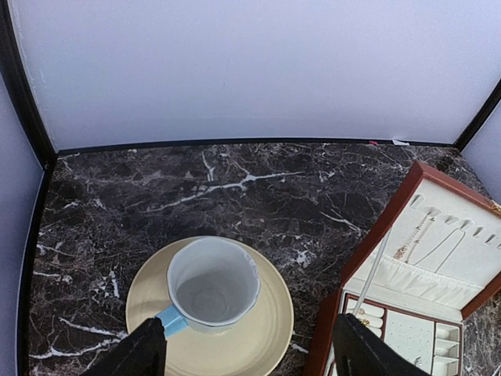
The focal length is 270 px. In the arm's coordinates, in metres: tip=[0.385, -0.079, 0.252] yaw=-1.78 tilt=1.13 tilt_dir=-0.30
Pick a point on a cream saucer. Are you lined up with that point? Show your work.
Cream saucer: at (251, 348)
Where the gripper would land, going straight down: (213, 363)
Gap right in the image ≈ 0.045 m
Gap up in the image ≈ 0.020 m
Image right, in the arm's axes = (cos(yaw), sin(yaw)) = (cos(-1.78), sin(-1.78)) = (-0.208, -0.978)
Image up, in the arm's axes = (-sin(yaw), cos(yaw)) = (0.978, -0.208)
Move = gap right · image right + gap up · image up = 0.045 · (-0.208, -0.978) + 0.020 · (0.978, -0.208) = (0.010, -0.048) m
Target = tip + move = (0.385, -0.079) + (0.010, -0.048) = (0.395, -0.127) m
Length of the move = √(0.010² + (-0.048)²) = 0.049 m
Lined up (within 0.02 m)? 0.049 ≥ 0.02, so no
